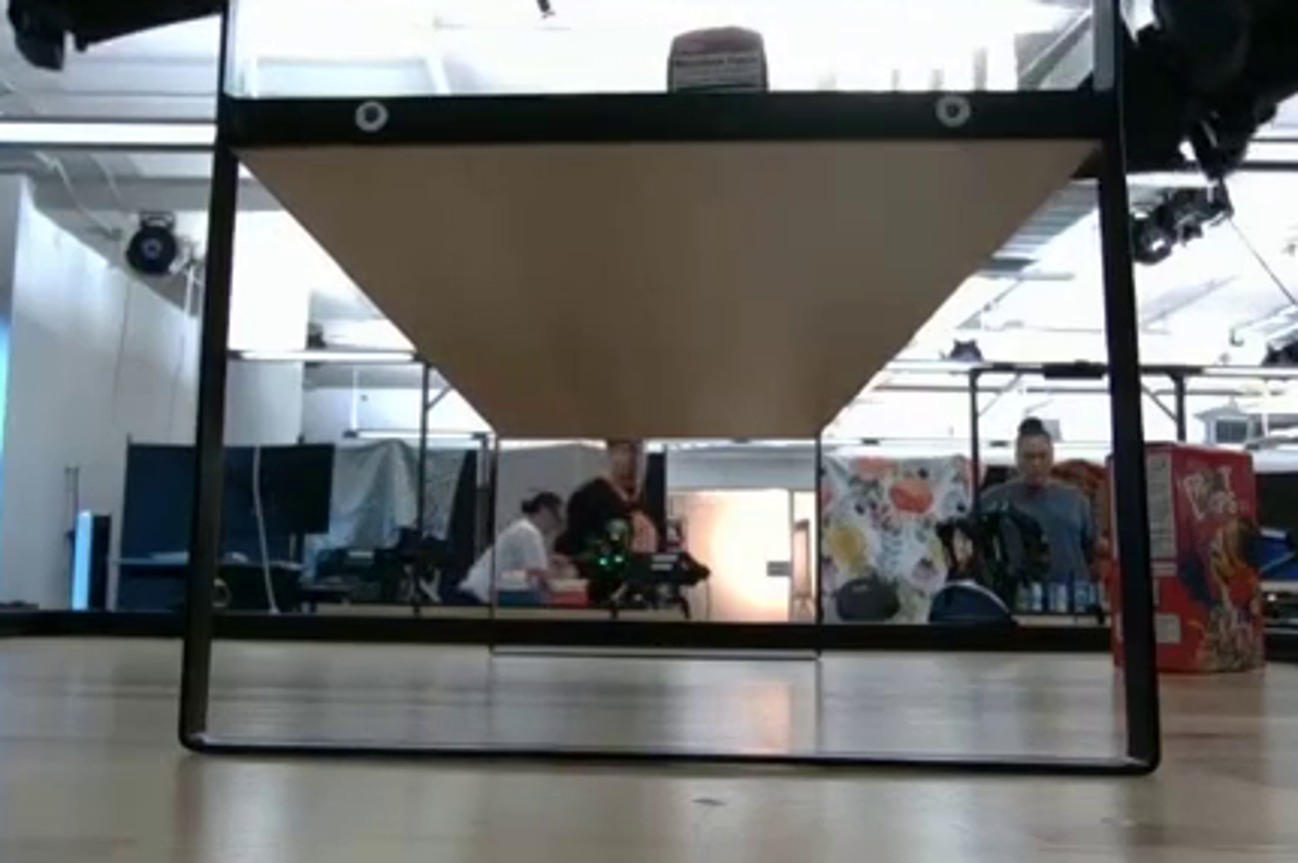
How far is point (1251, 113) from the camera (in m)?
0.413
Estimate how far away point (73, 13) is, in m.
0.447
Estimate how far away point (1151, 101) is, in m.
0.403
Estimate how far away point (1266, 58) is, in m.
0.386
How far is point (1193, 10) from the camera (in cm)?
34.0
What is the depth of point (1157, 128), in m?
0.404
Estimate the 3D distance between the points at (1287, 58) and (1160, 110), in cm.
4.9
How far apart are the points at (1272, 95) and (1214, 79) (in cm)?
6.9
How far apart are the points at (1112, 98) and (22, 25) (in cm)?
48.5
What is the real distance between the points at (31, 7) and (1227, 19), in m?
0.480
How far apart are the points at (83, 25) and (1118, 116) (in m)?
0.457
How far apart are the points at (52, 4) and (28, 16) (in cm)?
2.2
